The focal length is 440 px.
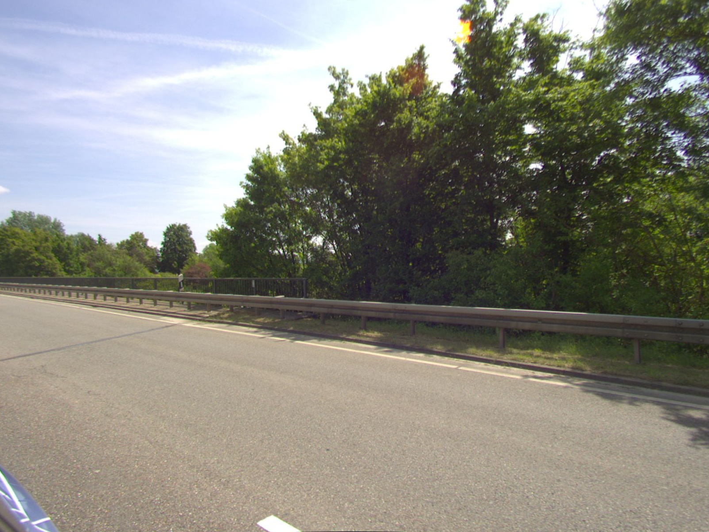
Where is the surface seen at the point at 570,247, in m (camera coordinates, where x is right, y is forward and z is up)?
(5.62, 11.48, 0.47)

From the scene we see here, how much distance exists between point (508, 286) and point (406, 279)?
4.04m

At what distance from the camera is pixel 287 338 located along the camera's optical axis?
10.4 meters

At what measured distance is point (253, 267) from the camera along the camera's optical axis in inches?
714

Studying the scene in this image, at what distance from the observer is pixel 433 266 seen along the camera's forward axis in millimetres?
13306

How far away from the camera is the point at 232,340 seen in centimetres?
1061

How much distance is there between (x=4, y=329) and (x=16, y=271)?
45.8 metres

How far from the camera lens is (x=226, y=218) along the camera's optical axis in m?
19.2

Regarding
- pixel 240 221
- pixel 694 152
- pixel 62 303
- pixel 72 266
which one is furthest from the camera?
pixel 72 266

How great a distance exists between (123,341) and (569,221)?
11167 millimetres

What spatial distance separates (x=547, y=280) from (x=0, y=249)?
64.7m

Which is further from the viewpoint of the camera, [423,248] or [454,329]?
[423,248]

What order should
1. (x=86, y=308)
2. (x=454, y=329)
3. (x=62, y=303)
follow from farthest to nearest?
(x=62, y=303) > (x=86, y=308) > (x=454, y=329)

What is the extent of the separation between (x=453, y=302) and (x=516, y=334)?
17.1ft

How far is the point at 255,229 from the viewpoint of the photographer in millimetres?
17787

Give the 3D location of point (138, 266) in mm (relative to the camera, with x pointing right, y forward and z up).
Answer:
(-38289, 78421, -66)

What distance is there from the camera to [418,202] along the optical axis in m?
12.5

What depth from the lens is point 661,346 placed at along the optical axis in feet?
19.4

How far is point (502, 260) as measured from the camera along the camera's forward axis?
1196 cm

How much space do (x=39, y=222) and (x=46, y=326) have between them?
2605 inches

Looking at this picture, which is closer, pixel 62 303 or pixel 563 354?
pixel 563 354

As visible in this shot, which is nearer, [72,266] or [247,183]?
[247,183]

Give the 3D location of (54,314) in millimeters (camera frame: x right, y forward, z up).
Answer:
(-13192, 19445, -2073)
